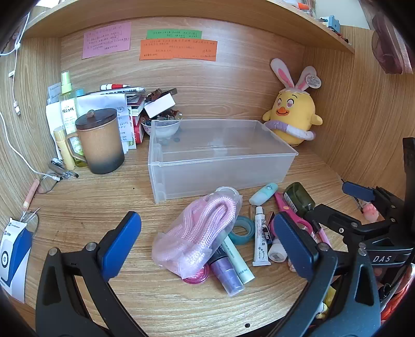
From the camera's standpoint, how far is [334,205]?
0.256 metres

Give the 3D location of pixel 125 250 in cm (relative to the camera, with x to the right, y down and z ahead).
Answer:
(-4.7, 4.8, 7.4)

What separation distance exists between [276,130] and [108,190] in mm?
444

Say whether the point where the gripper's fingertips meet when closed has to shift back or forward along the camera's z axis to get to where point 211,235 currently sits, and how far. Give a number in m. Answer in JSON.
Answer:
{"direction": "forward", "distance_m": 0.023}

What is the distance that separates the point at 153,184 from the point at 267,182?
21.0 centimetres

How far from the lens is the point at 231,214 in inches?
7.01

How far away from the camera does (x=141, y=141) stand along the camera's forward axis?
36.9 centimetres

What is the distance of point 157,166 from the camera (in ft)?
0.648

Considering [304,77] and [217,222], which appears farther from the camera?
[304,77]

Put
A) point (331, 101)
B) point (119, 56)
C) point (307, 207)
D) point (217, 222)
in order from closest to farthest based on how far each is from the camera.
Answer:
1. point (217, 222)
2. point (307, 207)
3. point (119, 56)
4. point (331, 101)

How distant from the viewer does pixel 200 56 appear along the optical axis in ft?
1.192

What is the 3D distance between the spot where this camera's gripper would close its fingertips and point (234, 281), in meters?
0.091

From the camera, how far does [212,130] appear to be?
0.367 m

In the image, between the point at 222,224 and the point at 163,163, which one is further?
the point at 163,163

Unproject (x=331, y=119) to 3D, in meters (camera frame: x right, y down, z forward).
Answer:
(0.371, -0.144, 0.351)

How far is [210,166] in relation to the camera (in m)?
0.226

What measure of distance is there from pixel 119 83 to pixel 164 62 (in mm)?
139

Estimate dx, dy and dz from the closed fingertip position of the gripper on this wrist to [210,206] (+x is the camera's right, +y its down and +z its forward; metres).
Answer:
(0.004, 0.011, 0.052)

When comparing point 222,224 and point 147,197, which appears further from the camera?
point 147,197

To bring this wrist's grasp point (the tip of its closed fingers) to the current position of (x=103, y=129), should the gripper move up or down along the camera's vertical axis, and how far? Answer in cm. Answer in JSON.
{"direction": "up", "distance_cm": 10.1}

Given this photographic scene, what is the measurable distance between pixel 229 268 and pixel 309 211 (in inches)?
6.16

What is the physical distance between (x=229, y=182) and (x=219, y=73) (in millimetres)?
331

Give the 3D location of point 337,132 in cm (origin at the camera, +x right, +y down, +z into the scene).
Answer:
(37.8, -10.3, 33.9)

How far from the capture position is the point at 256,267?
0.166 metres

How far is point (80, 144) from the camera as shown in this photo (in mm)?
259

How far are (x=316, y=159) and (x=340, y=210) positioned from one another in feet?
0.673

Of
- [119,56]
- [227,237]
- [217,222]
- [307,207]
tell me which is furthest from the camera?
[119,56]
